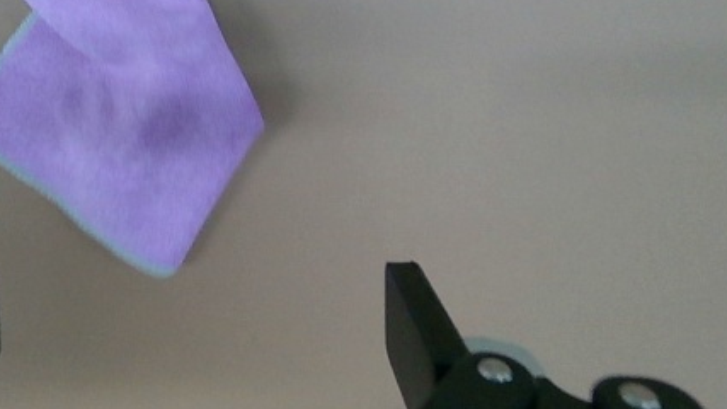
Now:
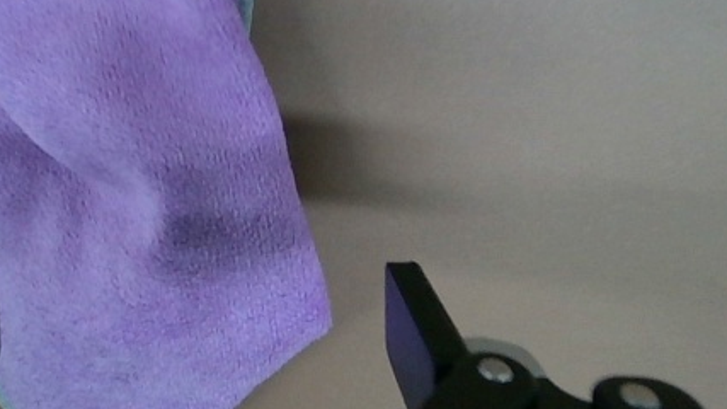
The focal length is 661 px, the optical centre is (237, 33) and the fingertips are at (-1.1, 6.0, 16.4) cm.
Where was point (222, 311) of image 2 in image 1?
[196, 117]
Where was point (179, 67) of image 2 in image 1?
out of view
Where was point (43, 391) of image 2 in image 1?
[104, 201]
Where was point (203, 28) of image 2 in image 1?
out of view
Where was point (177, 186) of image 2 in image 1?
[159, 45]
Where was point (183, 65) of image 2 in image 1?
out of view
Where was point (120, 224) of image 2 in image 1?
[132, 82]
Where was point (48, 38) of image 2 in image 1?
out of view
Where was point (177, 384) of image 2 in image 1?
[182, 174]
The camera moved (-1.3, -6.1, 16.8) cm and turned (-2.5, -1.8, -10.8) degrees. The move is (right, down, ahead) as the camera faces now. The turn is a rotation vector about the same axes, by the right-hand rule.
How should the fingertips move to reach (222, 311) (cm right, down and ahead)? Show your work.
Match in image 1: (196, 117)
Lens distortion: small
Without the rotation = (196, 117) rotated by (2.5, 1.8, 10.8) degrees = (205, 81)
Parallax in y = 81 - 311 = -230 px
Pixels from centre = 81 - 33 = 48 px
Depth = (focal length * move down - pixels from centre * move ahead) / parallax = (661 * (-6.1) - 48 * 16.8) / (-230) = (-4032.1 - 806.4) / (-230) = -4838.5 / (-230) = 21.0 cm
Right of the camera = (x - centre x) * depth / focal length = (222 - 237) * 21.0 / 661 = -0.5 cm
Down from the camera = (y - centre y) * depth / focal length = (311 - 33) * 21.0 / 661 = 8.8 cm
From the fingertips = (right, down, depth) - fingertips = (-0.5, 8.8, 21.0) - (-1.1, 6.0, 16.4) = (0.6, 2.8, 4.6) cm
Between the fingers? no
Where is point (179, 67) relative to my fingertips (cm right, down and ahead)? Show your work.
Match in image 1: out of view, so can't triangulate
Depth: about 20.4 cm
Right of the camera = (x - centre x) * depth / focal length = (179 - 237) * 20.4 / 661 = -1.8 cm
Down from the camera = (y - centre y) * depth / focal length = (67 - 33) * 20.4 / 661 = 1.0 cm
From the fingertips = (right, down, depth) - fingertips = (-1.8, 1.0, 20.4) - (-1.1, 6.0, 16.4) = (-0.7, -5.0, 4.0) cm
Between the fingers? no
